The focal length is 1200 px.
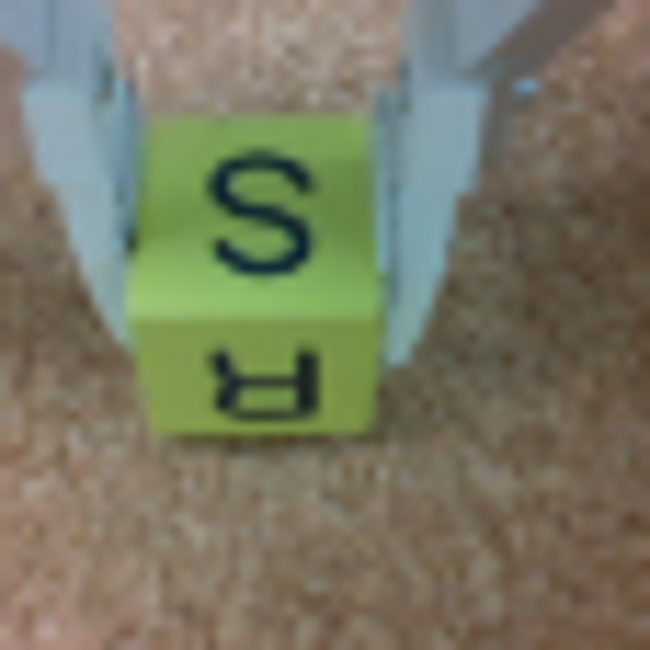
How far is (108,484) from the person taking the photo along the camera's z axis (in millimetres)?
186

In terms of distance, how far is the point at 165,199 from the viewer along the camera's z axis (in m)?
0.169

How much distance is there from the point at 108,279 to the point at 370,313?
38 millimetres

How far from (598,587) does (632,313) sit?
4.8 cm

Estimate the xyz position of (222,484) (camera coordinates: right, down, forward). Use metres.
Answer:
(-0.016, 0.025, 0.185)

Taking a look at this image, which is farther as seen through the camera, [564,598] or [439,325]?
[439,325]

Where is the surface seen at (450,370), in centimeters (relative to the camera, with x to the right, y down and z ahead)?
(2.0, 0.7, 19.5)

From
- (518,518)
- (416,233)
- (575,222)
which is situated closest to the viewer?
(416,233)

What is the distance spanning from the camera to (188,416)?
0.183 metres

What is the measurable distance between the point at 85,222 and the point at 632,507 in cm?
9.1

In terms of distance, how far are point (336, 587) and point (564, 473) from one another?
0.039 m

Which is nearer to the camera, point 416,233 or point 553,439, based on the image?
point 416,233

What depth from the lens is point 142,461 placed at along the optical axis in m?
0.188

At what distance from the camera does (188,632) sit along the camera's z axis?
6.80 inches

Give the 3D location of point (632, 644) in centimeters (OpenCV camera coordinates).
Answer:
(4.3, 4.4, 17.1)

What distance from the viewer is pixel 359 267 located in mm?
163

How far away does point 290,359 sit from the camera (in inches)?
6.69

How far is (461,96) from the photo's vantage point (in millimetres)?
144

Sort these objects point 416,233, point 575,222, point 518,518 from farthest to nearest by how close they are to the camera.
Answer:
point 575,222, point 518,518, point 416,233

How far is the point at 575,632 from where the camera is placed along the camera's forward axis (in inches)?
6.77

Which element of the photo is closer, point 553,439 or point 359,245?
point 359,245

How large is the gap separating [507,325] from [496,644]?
5.4cm

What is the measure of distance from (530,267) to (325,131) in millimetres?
51
